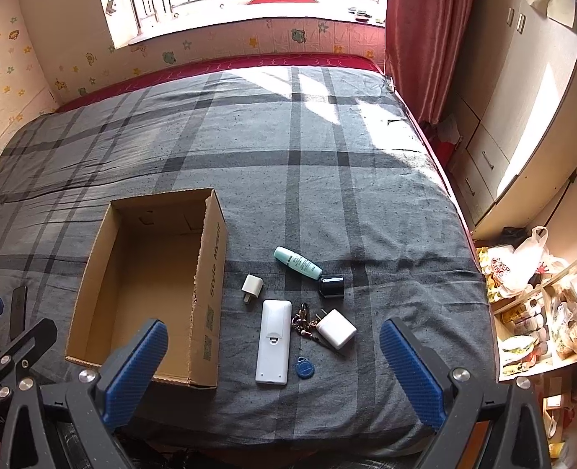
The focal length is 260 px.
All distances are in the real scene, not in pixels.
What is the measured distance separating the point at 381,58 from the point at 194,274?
138.4 cm

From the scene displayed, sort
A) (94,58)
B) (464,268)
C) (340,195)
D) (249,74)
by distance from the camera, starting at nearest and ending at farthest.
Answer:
(464,268)
(340,195)
(249,74)
(94,58)

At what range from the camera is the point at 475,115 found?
3.100ft

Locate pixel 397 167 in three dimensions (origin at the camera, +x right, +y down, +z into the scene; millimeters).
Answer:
(262, -162, 571)

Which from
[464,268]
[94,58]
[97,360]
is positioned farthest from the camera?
[94,58]

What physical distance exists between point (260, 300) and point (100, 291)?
28.2 centimetres

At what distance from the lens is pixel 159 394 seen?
1.040 ft

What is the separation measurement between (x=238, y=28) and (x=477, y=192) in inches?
56.69

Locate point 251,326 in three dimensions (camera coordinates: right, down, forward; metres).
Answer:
(-0.058, 0.145, 0.388)

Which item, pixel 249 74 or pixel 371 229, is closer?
pixel 371 229

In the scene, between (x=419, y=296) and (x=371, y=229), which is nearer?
(x=419, y=296)

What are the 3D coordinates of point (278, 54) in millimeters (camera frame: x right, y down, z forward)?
(-37, -920, 1083)

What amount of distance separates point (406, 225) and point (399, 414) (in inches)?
13.71

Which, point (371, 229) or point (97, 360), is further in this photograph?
point (371, 229)

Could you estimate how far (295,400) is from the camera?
0.32 metres

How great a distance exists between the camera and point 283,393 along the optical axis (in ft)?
1.07

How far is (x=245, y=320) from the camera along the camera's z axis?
1.294 ft

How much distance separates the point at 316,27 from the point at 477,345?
138.8 centimetres

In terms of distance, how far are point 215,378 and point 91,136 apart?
964mm

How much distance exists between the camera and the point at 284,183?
55.1 centimetres

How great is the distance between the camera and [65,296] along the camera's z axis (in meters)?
0.40

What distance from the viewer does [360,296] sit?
1.335ft

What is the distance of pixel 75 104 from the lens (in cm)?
106.7
